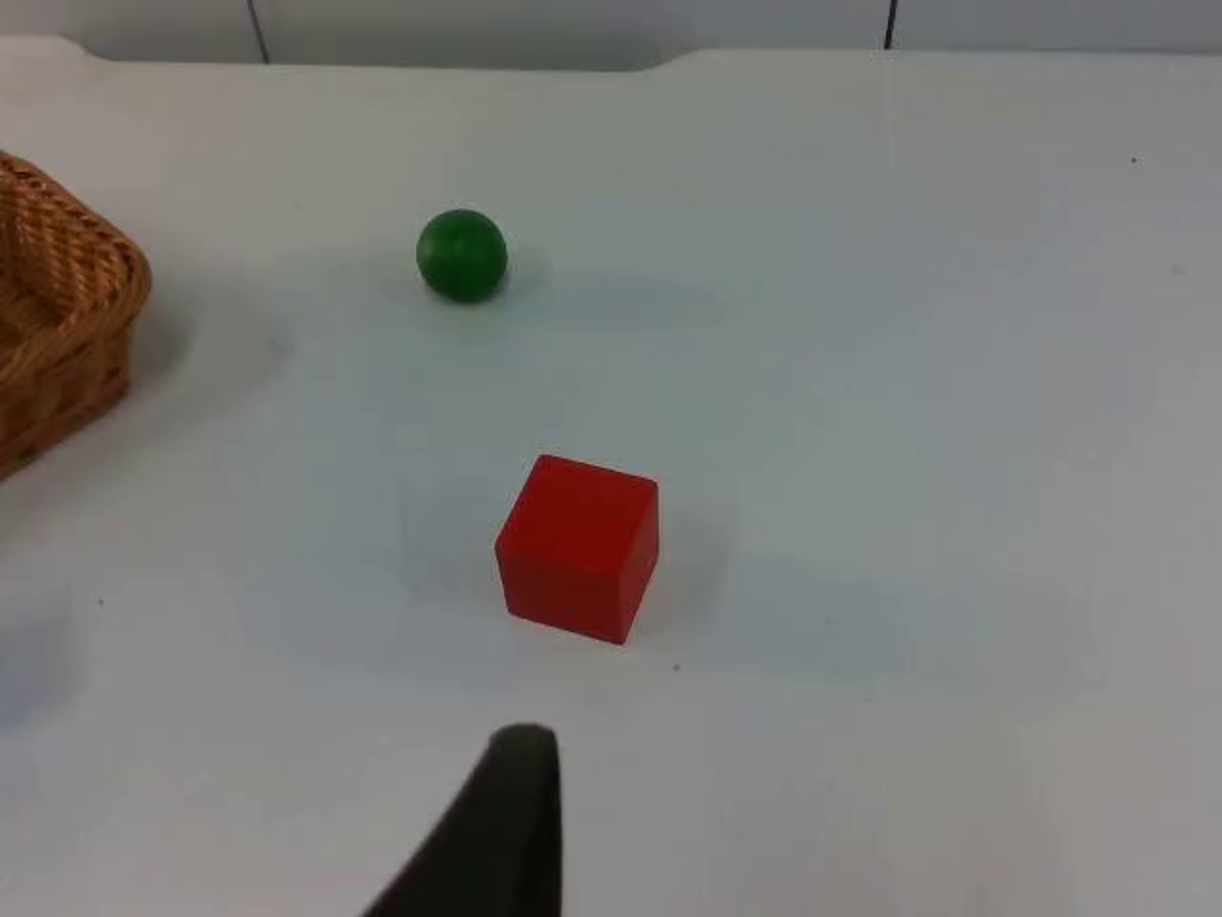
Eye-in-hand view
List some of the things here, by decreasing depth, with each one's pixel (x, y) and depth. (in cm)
green ball: [461, 255]; 57.0 cm
brown wicker basket: [73, 287]; 55.9 cm
red cube: [577, 551]; 42.4 cm

